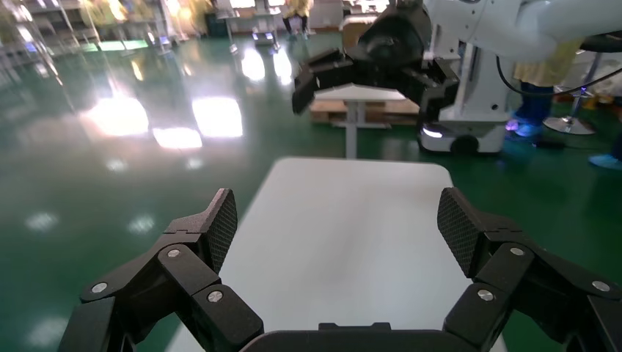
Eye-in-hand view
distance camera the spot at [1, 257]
Roughly 1240mm.
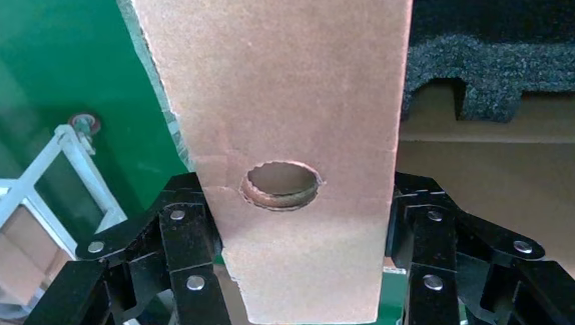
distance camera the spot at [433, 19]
Roughly 342mm.
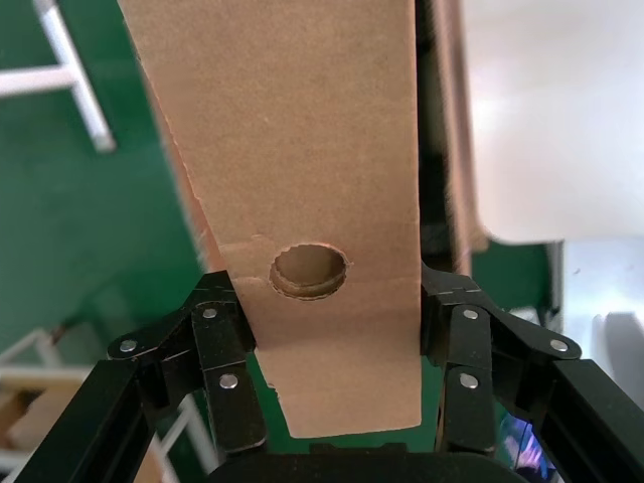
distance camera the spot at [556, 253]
Roughly 1011mm.
